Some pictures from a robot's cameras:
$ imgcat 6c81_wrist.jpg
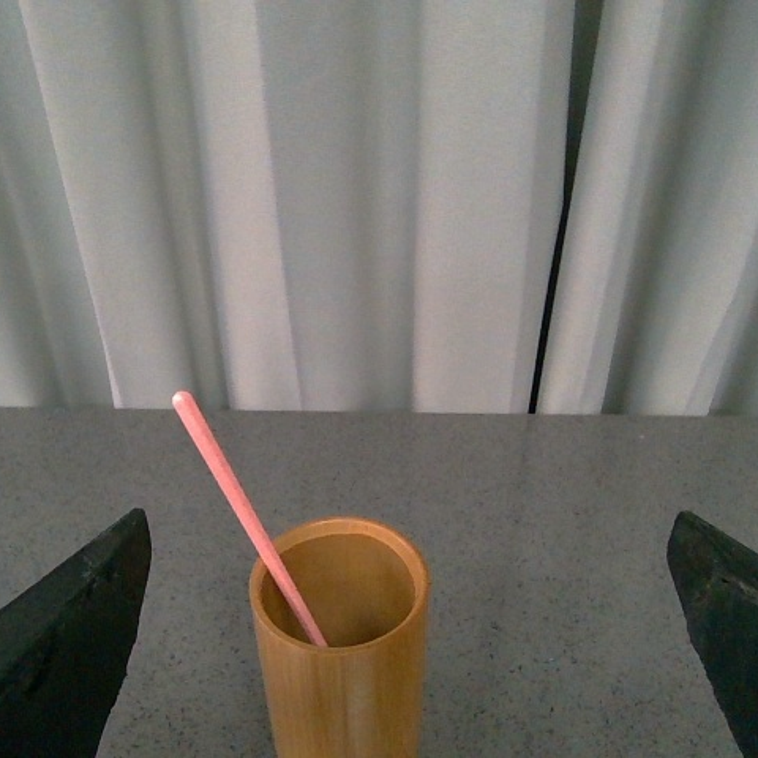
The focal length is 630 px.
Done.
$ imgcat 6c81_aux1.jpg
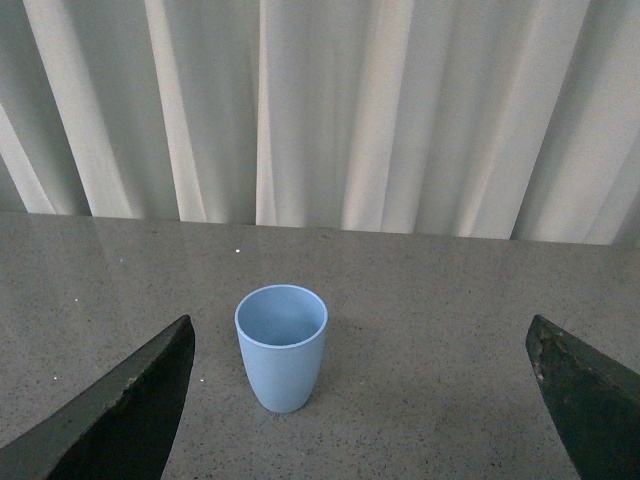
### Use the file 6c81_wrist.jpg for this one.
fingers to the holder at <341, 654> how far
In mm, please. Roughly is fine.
167 mm

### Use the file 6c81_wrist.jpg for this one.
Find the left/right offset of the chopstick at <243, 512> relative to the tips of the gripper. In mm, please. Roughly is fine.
50 mm left

